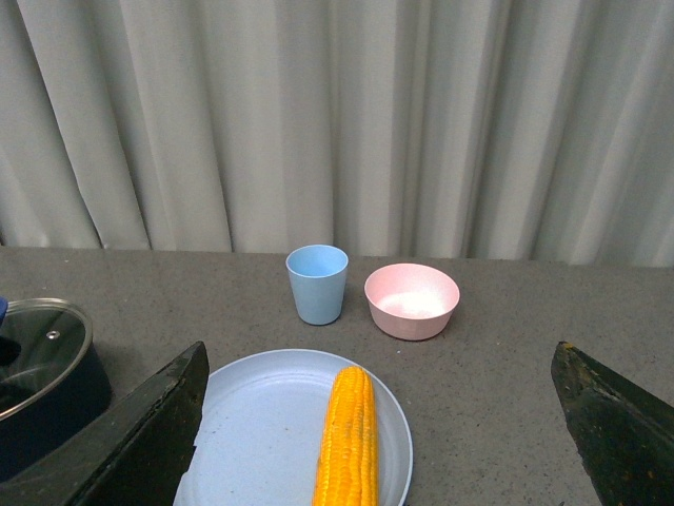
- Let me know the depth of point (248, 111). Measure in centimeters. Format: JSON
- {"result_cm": 60.1}
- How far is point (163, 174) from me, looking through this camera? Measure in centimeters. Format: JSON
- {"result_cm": 64.4}
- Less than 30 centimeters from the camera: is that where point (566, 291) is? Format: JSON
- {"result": false}
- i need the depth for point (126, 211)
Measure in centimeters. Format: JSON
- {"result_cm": 69.3}
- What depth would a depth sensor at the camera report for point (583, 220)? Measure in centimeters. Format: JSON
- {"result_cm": 64.9}
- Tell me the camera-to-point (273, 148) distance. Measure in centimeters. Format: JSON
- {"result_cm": 62.0}
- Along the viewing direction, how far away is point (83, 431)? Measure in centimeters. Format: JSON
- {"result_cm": 7.0}
